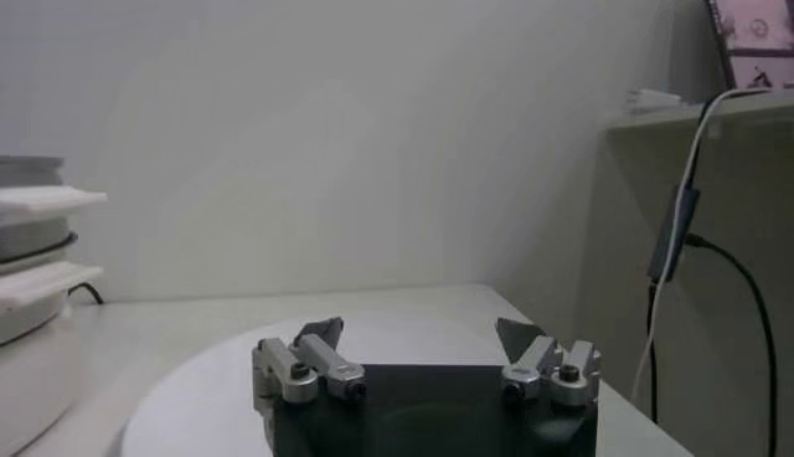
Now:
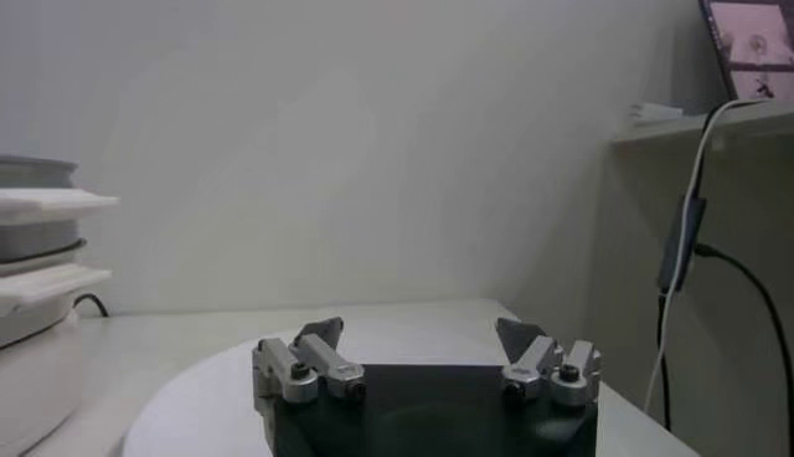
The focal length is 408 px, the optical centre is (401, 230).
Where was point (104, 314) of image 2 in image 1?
[99, 302]
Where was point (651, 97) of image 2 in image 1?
[649, 82]
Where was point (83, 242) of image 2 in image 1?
[74, 238]
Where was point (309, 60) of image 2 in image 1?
[301, 43]
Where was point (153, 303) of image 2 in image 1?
[148, 291]
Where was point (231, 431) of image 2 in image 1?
[228, 424]
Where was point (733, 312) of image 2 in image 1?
[722, 297]
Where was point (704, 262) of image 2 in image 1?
[695, 252]
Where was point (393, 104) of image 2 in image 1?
[388, 90]
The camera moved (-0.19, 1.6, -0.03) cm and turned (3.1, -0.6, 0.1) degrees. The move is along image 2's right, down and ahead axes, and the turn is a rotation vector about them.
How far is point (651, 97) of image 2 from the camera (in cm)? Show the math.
Match in image 1: (649, 82)
Lens distortion: small
Without the rotation = (649, 82) rotated by (-3.1, 0.6, -0.1) degrees = (650, 105)
Parallax in y = 105 - 97 = 8 px, too small to triangulate
Estimated depth: about 76.9 cm
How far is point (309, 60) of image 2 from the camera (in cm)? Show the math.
Match in image 1: (301, 43)
Lens distortion: small
Without the rotation = (301, 43) rotated by (-3.1, 0.6, -0.1) degrees = (307, 70)
Parallax in y = 70 - 60 = 10 px
Pixels from centre = 70 - 230 = -160 px
Depth = (focal length * move down - pixels from centre * move ahead) / parallax = (408 * 1.6 - (-160) * (-0.03)) / 10 = (652.8 - 4.8) / 10 = 648 / 10 = 64.8 cm
